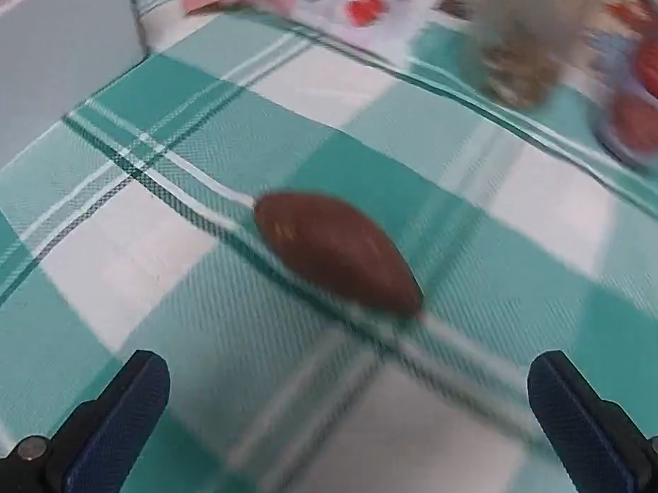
**Question:** A rope from the camera is just long enough to reach the white packet seen at x=373, y=1. Would it reach the sweet potato too?
**Answer:** Yes

**Question:** Would a camera move just long enough to touch the sweet potato be too short to touch the white packet seen at x=373, y=1?
**Answer:** Yes

**Question:** Turn the image upside down: which of the white packet seen at x=373, y=1 or the sweet potato would now appear higher?
**Answer:** The sweet potato

**Question:** With scissors working up from the picture's bottom, which of the sweet potato or the white packet seen at x=373, y=1 do they reach first?
**Answer:** The sweet potato

